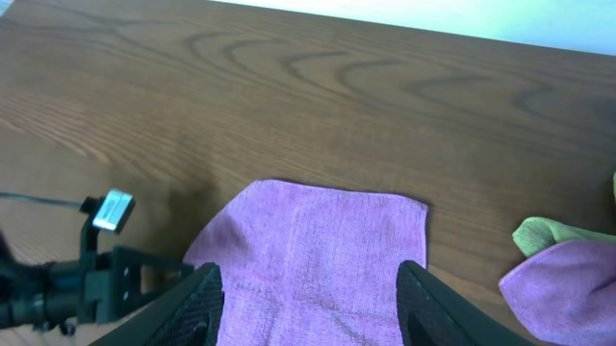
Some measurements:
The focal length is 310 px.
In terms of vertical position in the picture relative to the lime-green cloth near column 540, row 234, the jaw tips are further down.
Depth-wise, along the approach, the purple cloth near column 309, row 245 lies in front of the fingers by 24.0 cm.
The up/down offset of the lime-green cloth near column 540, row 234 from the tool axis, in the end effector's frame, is 12.6 cm down.
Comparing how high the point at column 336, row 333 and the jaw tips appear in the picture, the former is lower.
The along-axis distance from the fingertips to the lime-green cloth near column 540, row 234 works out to 20.1 cm.
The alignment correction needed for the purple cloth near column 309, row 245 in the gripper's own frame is 0.4 cm to the right and 17.2 cm down.
